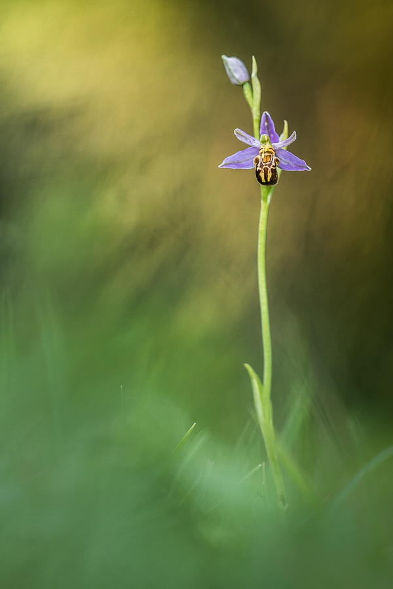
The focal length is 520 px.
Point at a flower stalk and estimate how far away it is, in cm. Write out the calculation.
Pixel: (268, 177)
Endpoints: (255, 59), (281, 507)
Apparent size = sqrt((281 - 255)**2 + (507 - 59)**2) = 449 px
True size ~ 14.6 cm
Distance from the camera = focal length * true size / apparent size = 520 * 14.6 / 449 = 16.9 cm
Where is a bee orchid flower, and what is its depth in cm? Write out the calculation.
Pixel: (265, 154)
Endpoints: (225, 158), (310, 168)
Apparent size = sqrt((310 - 225)**2 + (168 - 158)**2) = 86 px
True size ~ 2.8 cm
Distance from the camera = focal length * true size / apparent size = 520 * 2.8 / 86 = 16.9 cm
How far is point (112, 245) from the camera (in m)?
0.24
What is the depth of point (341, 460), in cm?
15.7
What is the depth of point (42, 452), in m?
0.11
